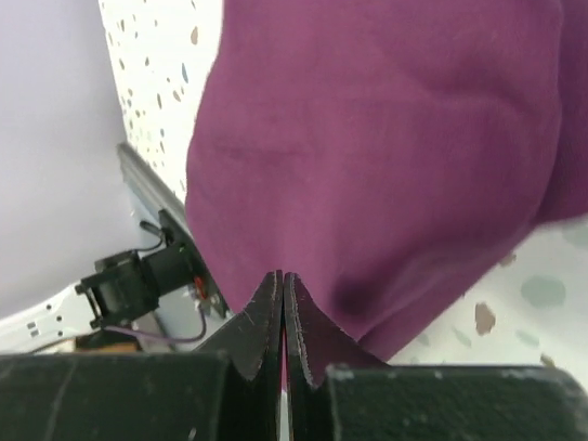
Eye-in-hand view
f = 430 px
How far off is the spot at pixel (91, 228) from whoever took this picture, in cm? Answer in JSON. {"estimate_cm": 81.8}
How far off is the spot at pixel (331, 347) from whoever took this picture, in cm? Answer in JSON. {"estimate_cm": 8.1}
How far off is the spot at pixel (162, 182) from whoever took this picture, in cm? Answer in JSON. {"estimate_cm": 63.4}
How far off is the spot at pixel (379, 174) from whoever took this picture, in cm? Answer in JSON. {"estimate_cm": 14.8}
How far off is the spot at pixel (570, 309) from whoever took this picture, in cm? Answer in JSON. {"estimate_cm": 18.6}
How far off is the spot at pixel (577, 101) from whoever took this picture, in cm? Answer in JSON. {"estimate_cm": 11.1}
